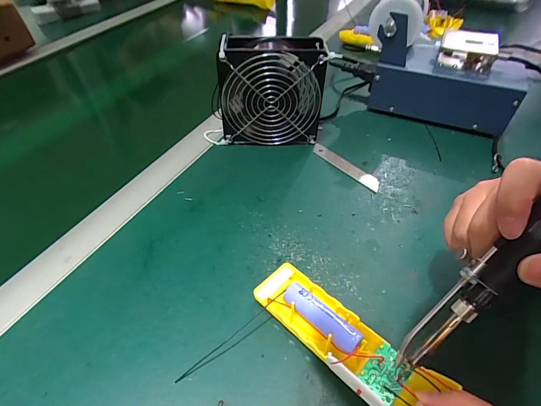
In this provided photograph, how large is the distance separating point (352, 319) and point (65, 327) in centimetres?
23.1

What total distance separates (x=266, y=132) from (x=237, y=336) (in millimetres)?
250

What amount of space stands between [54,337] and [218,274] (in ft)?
0.449

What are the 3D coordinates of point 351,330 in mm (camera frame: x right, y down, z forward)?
(58, 92, 241)

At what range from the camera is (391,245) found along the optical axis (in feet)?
1.084

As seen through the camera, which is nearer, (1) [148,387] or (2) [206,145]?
(1) [148,387]

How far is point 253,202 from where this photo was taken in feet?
1.212

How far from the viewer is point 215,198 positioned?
0.371 metres

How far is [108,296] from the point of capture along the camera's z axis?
0.290m

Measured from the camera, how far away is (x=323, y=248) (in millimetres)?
328

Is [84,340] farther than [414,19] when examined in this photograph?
No

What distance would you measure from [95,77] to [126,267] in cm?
74.9

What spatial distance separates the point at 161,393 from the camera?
24.2 cm

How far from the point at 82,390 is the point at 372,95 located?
0.460m

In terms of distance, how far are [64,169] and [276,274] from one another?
2.843 ft

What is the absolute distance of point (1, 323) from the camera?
27.9 centimetres

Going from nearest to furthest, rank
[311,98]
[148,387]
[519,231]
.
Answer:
[519,231] → [148,387] → [311,98]

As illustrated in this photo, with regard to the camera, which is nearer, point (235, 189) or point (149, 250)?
point (149, 250)

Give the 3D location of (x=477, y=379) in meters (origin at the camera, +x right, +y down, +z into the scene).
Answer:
(0.164, 0.140, 0.265)

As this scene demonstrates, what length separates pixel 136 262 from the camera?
31.7 centimetres

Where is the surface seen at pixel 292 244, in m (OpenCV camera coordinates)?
(0.022, 0.041, 0.333)

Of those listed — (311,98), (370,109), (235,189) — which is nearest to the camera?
(235,189)

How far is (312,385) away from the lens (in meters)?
0.246
